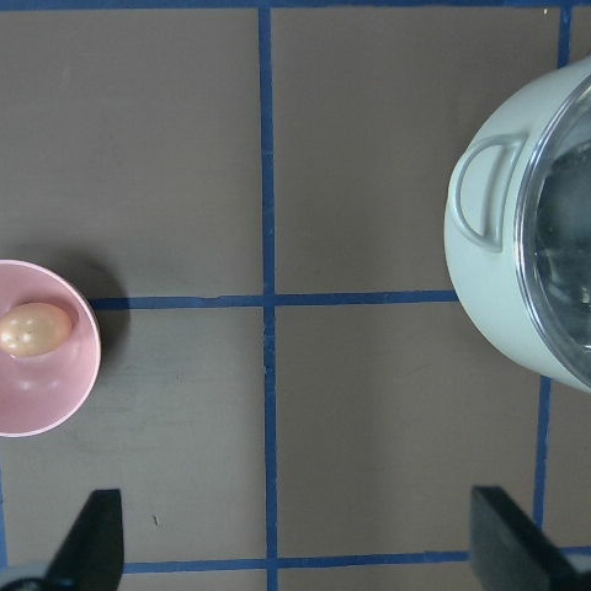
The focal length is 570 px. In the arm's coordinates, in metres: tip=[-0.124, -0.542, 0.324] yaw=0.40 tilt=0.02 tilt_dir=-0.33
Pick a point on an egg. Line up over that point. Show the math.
Egg: pixel (32, 329)
Spot straight below the gripper: (257, 320)
Error right in the image ≈ -0.175 m
Error up in the image ≈ 0.001 m
Image right, in the arm's axes = (cos(yaw), sin(yaw)) = (cos(0.40), sin(0.40)) = (0.921, 0.389)
Image up, in the arm's axes = (-sin(yaw), cos(yaw)) = (-0.389, 0.921)
Move = error right × image right + error up × image up = -0.175 × (0.921, 0.389) + 0.001 × (-0.389, 0.921) = (-0.162, -0.067) m
Target = tip + move = (-0.124, -0.542) + (-0.162, -0.067) = (-0.286, -0.609) m
Distance to move = √((-0.162)² + (-0.067)²) = 0.175 m
Lined up already (within 0.02 m)? 0.175 ≥ 0.02, so no
